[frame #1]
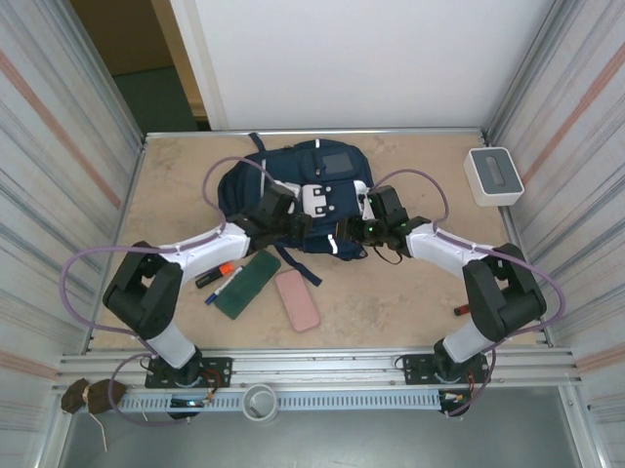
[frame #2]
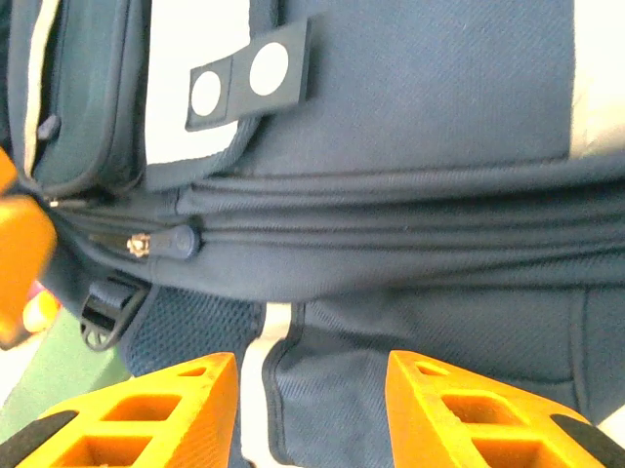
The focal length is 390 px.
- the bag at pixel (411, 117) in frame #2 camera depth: 3.8 in.
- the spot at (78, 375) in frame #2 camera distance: 10.4 in.
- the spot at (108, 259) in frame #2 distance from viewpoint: 7.2 in.
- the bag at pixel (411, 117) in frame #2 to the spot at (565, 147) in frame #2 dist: 1.4 in.
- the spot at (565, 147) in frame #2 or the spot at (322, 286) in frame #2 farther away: The spot at (322, 286) in frame #2.
